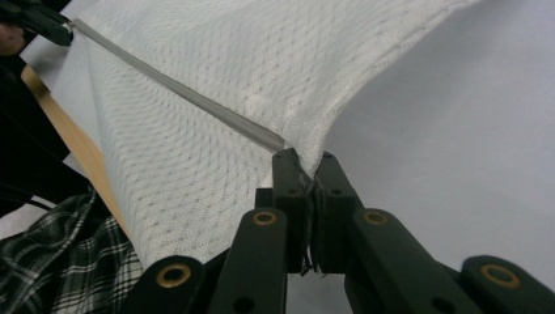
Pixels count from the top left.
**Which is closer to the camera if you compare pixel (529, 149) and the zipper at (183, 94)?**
Pixel (529, 149), by the look of it.

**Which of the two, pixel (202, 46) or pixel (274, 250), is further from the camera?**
Pixel (202, 46).

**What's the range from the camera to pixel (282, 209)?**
The depth is 7.9 cm.

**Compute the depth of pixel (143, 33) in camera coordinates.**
Close to 27.3 cm.

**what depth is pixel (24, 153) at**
Roughly 43.9 cm.

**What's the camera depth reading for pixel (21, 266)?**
Maybe 26.4 cm.

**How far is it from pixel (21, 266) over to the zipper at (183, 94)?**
Around 22.9 cm, point to point.

